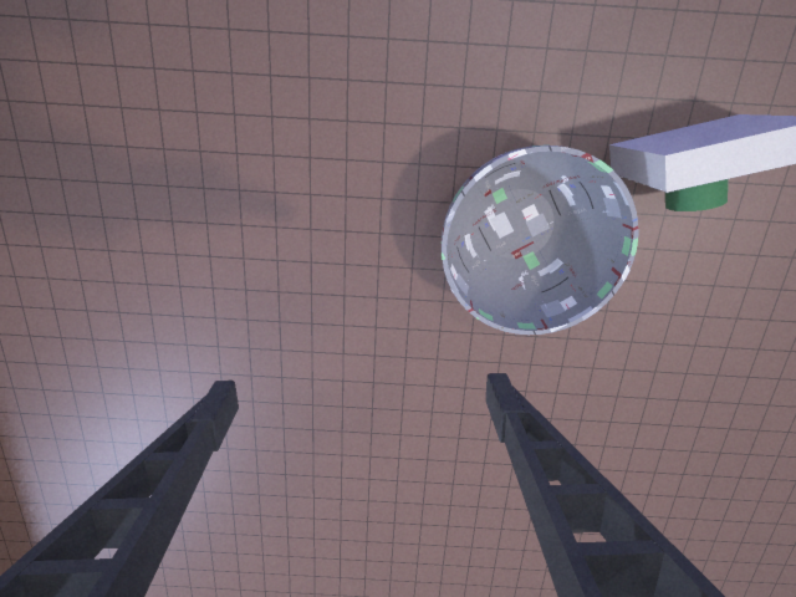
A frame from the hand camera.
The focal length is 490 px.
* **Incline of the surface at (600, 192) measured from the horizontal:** 69 degrees
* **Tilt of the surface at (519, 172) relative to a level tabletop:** 47 degrees
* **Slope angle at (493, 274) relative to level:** 46 degrees
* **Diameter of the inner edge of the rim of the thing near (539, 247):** 4.6 inches
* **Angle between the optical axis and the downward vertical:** 22 degrees
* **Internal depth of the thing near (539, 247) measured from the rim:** 2.4 inches
